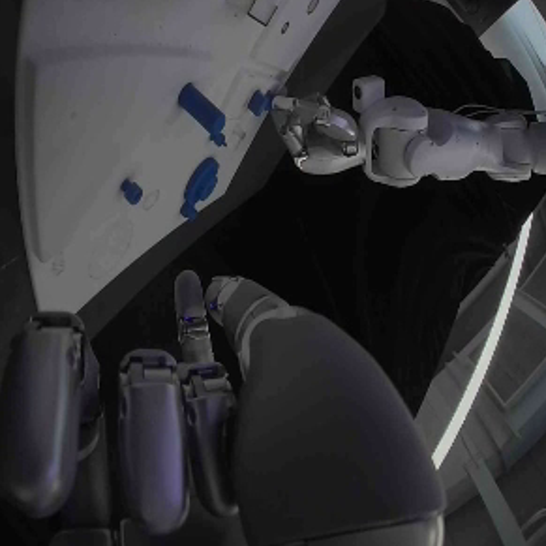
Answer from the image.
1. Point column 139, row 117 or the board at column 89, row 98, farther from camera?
point column 139, row 117
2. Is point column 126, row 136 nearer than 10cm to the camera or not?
no
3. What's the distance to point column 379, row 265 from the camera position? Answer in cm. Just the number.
94.6
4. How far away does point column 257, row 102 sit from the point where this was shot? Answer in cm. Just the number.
30.7
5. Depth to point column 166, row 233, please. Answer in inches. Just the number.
13.9
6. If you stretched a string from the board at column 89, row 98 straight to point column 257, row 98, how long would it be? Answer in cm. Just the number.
24.1
